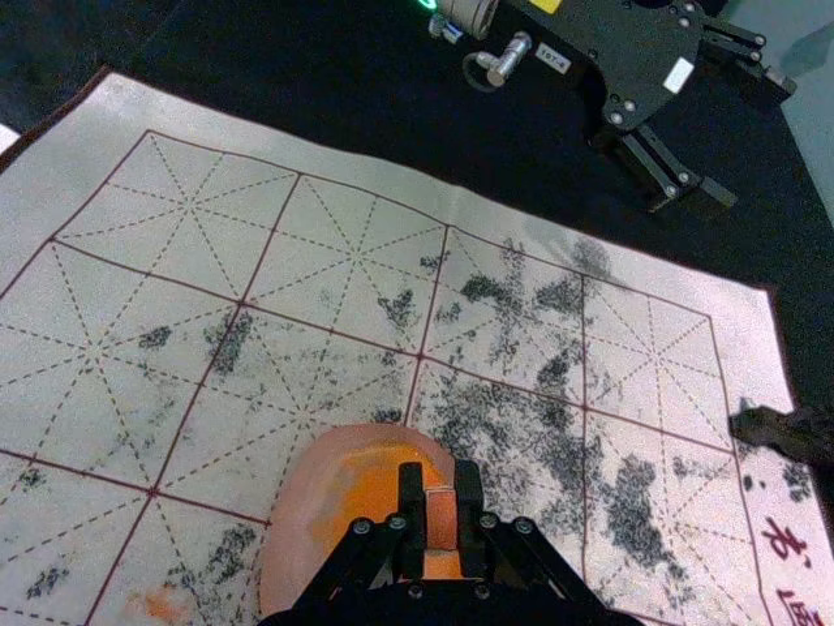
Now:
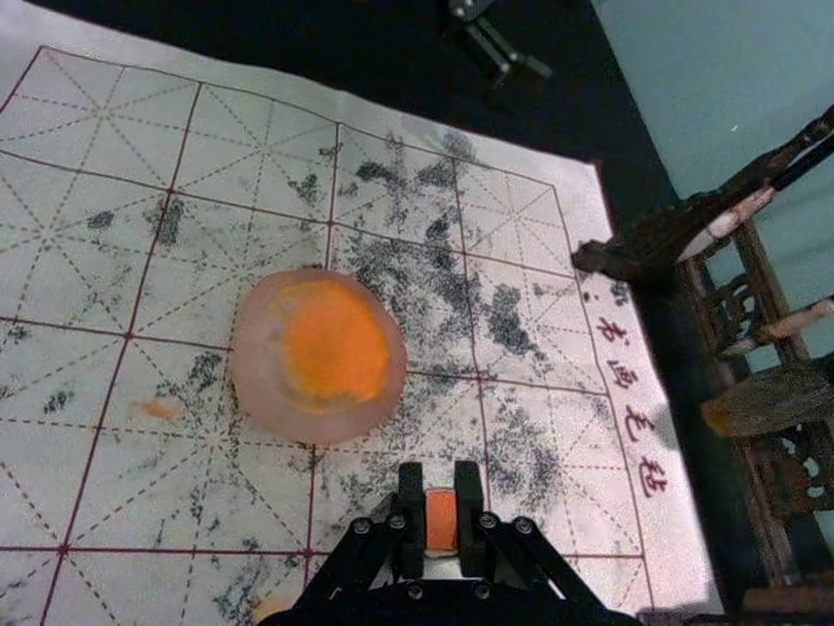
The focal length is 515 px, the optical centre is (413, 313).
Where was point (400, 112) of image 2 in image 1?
[524, 214]
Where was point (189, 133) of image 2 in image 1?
[275, 233]
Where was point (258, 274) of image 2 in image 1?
[321, 420]
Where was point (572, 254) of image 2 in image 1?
[730, 418]
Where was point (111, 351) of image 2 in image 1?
[127, 513]
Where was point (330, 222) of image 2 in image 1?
[420, 355]
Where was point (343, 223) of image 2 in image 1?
[436, 358]
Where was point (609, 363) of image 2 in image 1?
[779, 594]
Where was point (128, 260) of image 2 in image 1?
[173, 391]
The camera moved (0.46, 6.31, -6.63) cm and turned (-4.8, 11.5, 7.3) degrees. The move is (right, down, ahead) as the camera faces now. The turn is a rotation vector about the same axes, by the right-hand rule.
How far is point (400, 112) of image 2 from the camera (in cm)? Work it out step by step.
Same point in image 1: (524, 214)
Lens distortion: small
With the camera's turn undone = (524, 214) rotated by (4.8, -11.5, -7.3) degrees = (404, 164)
Parallax in y = 164 − 112 = 52 px
Pixels from centre = 164 − 313 = -149 px
Depth = (focal length × move down − pixels from centre × move ahead) / parallax = (515 × 6.31 − (-149) × (-6.63)) / 52 = (3249.65 − 987.87) / 52 = 2261.78 / 52 = 43.5 cm
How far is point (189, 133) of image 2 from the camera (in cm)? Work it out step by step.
Same point in image 1: (275, 233)
Lens distortion: small
With the camera's turn undone = (275, 233) rotated by (4.8, -11.5, -7.3) degrees = (140, 207)
Parallax in y = 207 − 133 = 74 px
Pixels from centre = 207 − 313 = -106 px
Depth = (focal length × move down − pixels from centre × move ahead) / parallax = (515 × 6.31 − (-106) × (-6.63)) / 74 = (3249.65 − 702.78) / 74 = 2546.87 / 74 = 34.4 cm
